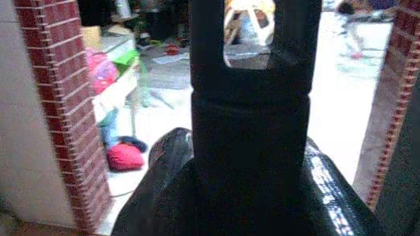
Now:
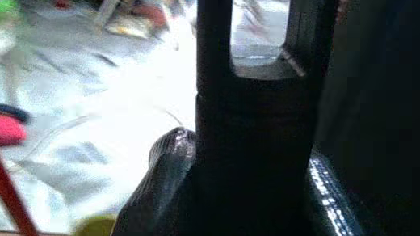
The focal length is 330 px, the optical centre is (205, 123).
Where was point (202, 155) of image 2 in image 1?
on the gripper
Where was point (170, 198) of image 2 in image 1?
on the gripper
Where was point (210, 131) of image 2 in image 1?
on the gripper
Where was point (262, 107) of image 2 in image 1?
on the gripper
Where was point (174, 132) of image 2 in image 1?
on the gripper
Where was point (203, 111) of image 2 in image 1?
on the gripper
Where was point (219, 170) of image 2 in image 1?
on the gripper
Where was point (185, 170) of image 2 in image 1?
on the gripper
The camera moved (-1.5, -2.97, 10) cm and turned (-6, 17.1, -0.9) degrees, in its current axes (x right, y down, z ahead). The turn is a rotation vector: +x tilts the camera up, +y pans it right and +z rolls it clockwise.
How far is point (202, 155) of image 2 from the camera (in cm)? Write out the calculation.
Same point in image 1: it moves with the camera, so can't triangulate
Depth by eye ≈ 6.4 cm
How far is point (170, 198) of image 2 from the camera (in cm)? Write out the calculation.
Same point in image 1: it moves with the camera, so can't triangulate
Depth by eye ≈ 6.1 cm
